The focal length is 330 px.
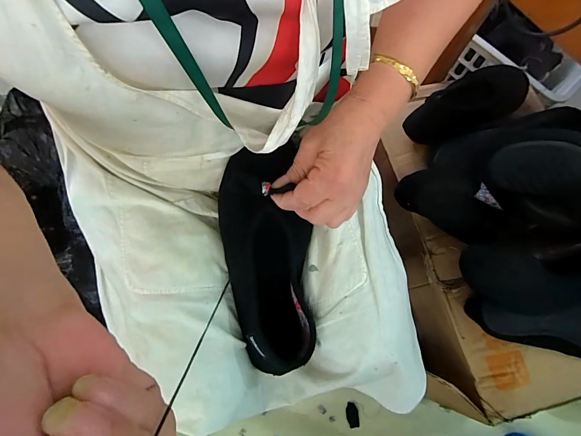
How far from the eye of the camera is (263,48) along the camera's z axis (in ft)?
0.677

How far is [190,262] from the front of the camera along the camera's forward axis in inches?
13.47

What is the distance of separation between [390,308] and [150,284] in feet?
0.816

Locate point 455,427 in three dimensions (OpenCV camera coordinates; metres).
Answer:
(0.345, 0.437, 0.679)

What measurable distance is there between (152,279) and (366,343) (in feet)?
0.742

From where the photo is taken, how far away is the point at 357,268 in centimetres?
33.9

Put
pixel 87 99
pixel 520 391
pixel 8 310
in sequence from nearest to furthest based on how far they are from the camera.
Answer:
pixel 8 310
pixel 87 99
pixel 520 391

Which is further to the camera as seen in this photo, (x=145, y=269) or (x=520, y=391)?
(x=520, y=391)

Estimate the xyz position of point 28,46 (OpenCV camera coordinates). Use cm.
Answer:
(-12.7, -8.3, 15.8)

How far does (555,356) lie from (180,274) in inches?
20.59

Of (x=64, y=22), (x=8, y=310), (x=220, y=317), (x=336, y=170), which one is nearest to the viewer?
(x=8, y=310)

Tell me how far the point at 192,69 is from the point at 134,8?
4.5cm

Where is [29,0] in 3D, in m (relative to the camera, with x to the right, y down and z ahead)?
(-0.113, -0.094, 0.142)

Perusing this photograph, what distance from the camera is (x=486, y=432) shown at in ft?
2.209

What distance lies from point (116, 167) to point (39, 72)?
7.24 inches

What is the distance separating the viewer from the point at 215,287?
34.8 cm

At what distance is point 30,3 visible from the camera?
0.467ft

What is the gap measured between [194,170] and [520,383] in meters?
0.522

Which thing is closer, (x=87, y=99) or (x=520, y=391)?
(x=87, y=99)

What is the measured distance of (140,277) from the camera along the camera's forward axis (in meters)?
0.338

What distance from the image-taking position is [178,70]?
0.673 feet

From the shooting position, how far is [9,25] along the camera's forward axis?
14.9cm
